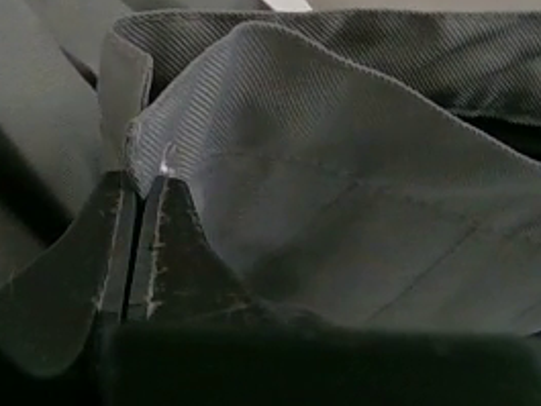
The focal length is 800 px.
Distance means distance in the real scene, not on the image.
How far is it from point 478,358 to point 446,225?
0.174m

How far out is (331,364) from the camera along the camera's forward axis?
0.035 metres

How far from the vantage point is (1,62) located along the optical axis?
0.699 feet

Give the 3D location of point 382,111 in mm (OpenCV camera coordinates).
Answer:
(25, -21, 181)

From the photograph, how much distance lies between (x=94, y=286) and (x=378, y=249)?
131 millimetres

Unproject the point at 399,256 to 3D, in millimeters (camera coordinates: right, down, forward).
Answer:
(32, 13, 215)

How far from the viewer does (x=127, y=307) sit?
3.40 inches

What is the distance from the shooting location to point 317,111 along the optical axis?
180mm

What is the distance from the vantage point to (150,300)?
8.8cm

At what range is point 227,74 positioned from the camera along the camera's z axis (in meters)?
0.168

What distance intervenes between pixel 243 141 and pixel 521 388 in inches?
5.89

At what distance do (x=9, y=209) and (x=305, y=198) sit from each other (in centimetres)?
7.8

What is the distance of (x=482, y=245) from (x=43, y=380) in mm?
182

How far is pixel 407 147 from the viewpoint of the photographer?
0.620 ft

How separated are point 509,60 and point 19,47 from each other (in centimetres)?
13.5

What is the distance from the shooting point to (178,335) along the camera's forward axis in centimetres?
3.5

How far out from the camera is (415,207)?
20.2 centimetres

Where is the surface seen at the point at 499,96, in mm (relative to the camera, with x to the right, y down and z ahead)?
(55, -27, 202)
